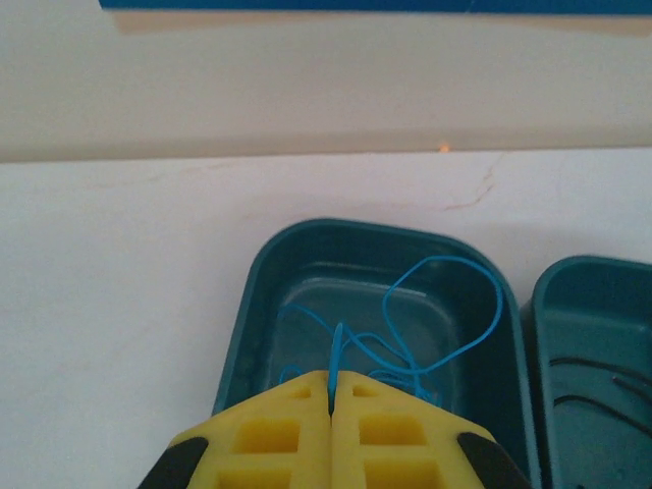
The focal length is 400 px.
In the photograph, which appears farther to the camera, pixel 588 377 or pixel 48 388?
pixel 588 377

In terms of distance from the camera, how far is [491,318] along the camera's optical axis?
25.6cm

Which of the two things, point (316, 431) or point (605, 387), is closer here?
point (316, 431)

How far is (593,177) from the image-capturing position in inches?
15.34

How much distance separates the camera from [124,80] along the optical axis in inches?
11.80

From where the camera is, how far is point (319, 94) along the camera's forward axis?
33.2 cm

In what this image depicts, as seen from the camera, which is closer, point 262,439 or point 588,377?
point 262,439

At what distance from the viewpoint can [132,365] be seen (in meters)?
0.268

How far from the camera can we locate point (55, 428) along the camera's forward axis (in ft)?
0.806

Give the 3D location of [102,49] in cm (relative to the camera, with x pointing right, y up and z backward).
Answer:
(-15.6, 13.6, -27.6)

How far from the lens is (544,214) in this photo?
1.188 ft

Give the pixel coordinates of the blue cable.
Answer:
[402, 341]

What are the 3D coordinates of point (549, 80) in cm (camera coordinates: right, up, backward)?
(19.5, 14.3, -34.7)

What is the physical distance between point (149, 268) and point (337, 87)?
0.682 feet

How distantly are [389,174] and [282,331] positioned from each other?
0.177 m

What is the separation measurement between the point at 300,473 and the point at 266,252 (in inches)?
7.71

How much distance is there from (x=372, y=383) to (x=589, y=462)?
10.33 inches

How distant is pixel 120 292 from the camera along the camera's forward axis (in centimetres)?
29.3
